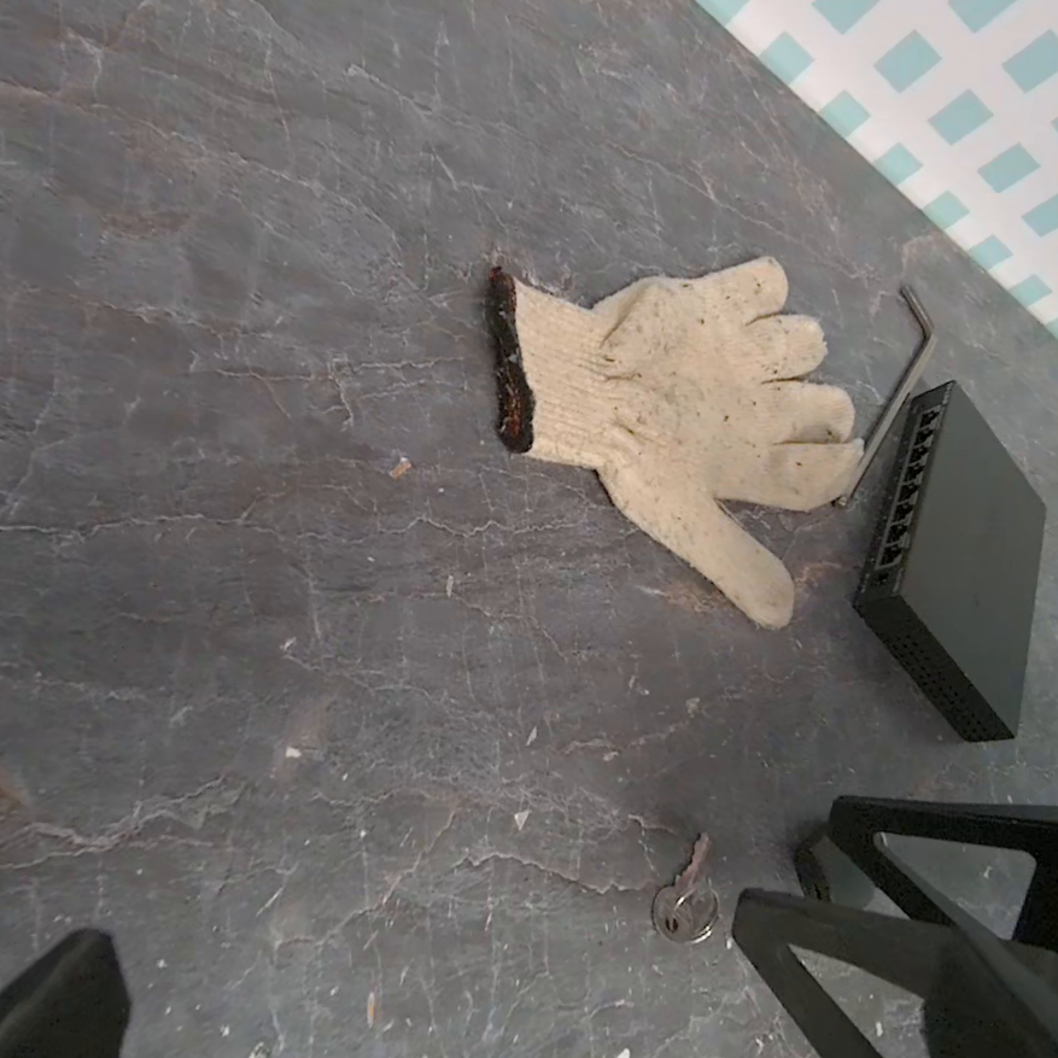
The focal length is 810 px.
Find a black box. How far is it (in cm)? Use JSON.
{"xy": [942, 602], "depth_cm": 38.5}
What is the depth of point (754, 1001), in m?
0.29
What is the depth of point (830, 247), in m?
0.47
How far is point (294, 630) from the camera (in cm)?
23.1
